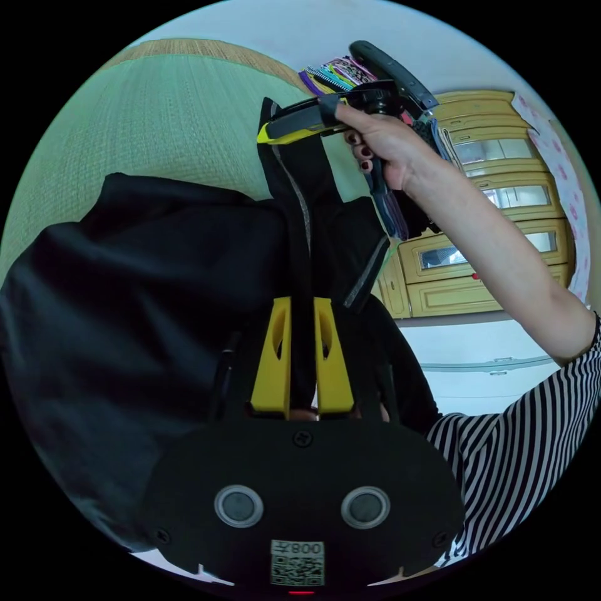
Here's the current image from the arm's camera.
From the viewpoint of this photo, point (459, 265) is 116.3 centimetres away.
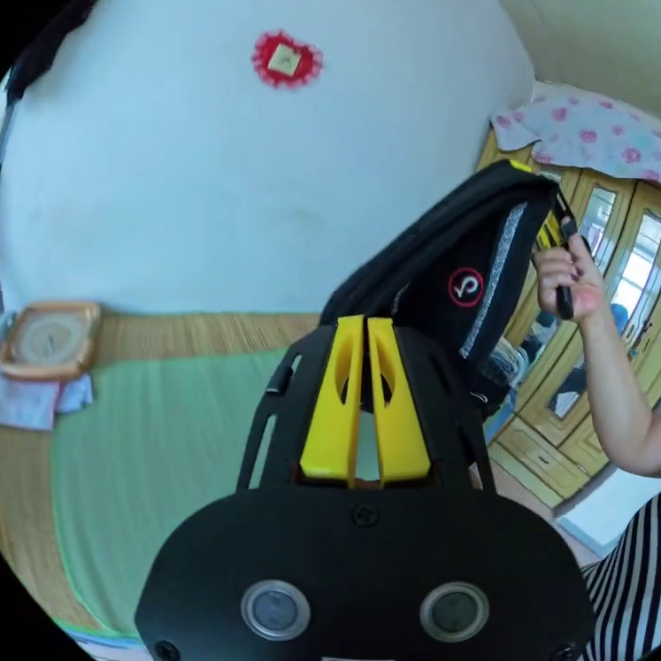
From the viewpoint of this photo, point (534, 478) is 124.6 centimetres away.
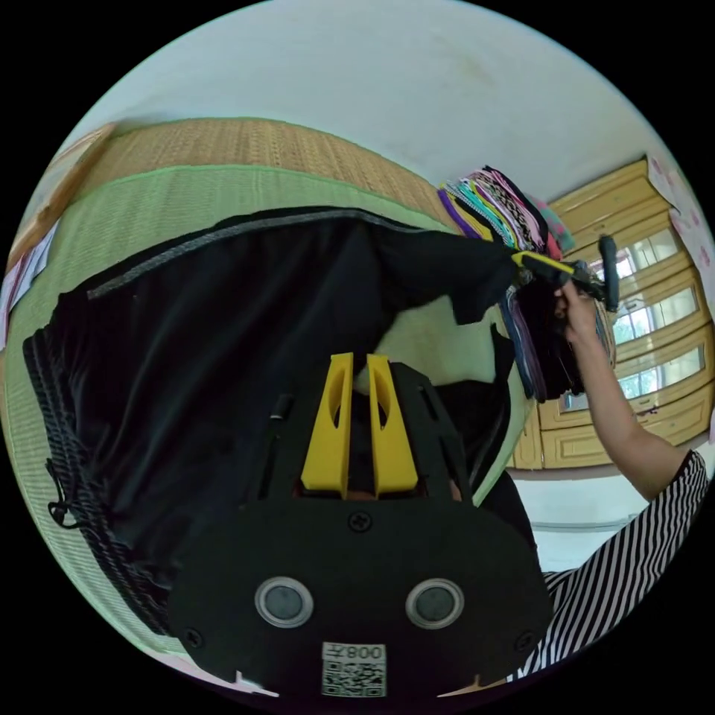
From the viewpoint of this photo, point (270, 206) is 25.0 centimetres away.
